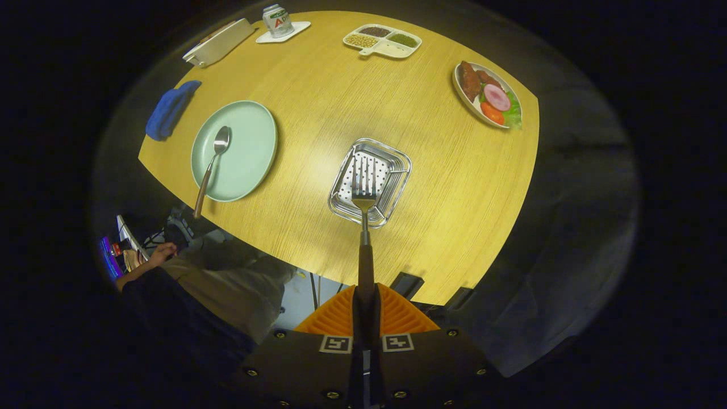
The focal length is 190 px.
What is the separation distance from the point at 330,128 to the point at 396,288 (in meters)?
0.356

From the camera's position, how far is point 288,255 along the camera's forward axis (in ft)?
1.043

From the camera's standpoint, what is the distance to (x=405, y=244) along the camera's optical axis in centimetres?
32.6

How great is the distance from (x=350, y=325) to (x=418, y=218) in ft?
0.852

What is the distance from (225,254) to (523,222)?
954 millimetres

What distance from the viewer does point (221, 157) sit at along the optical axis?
0.260m

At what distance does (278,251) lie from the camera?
31.5 cm

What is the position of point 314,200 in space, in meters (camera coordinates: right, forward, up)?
(-0.089, 0.300, 0.022)

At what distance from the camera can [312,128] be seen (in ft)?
0.895

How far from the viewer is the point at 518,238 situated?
412 millimetres

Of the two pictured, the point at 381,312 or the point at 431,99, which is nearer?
the point at 381,312

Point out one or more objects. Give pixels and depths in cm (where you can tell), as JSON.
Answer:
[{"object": "tabletop", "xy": [318, 102], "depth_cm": 26.2}, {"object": "green plate", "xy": [250, 147], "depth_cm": 26.4}, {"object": "wire cutlery holder", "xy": [397, 184]}, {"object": "fork", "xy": [363, 196]}, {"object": "spoon", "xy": [213, 162], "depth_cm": 25.8}]

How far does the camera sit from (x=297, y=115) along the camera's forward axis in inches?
10.43

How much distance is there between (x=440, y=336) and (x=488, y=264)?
38.4cm

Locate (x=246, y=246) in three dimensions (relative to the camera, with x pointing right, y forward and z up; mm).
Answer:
(-490, 622, -161)

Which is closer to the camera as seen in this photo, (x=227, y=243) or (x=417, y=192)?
(x=417, y=192)

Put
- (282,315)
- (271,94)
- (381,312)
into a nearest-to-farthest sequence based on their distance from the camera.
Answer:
(381,312), (271,94), (282,315)

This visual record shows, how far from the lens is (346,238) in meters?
0.317
